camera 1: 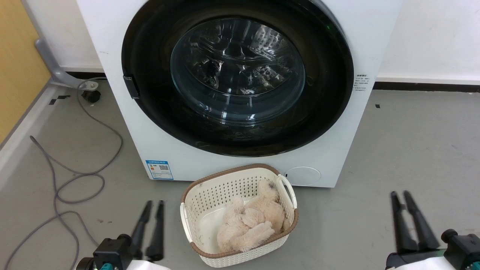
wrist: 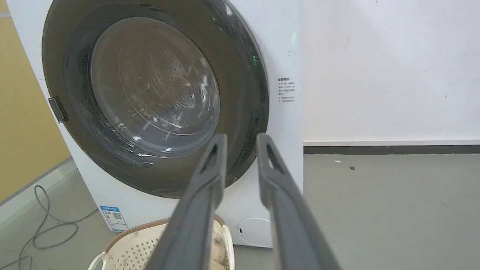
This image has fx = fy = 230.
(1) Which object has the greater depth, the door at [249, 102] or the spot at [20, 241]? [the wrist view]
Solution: the spot at [20, 241]
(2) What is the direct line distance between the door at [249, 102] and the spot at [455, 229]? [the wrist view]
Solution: 72.8 cm
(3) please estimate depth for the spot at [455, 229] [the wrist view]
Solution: 63.5 cm
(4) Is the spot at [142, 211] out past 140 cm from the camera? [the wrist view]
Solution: no
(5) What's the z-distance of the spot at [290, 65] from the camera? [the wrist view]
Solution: 38.9 cm
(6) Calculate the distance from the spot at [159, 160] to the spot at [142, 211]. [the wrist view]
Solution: 21.3 cm
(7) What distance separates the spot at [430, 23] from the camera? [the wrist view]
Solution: 73.1 cm
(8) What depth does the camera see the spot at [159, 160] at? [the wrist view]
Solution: 54.6 cm
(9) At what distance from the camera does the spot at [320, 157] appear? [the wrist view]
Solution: 103.5 cm
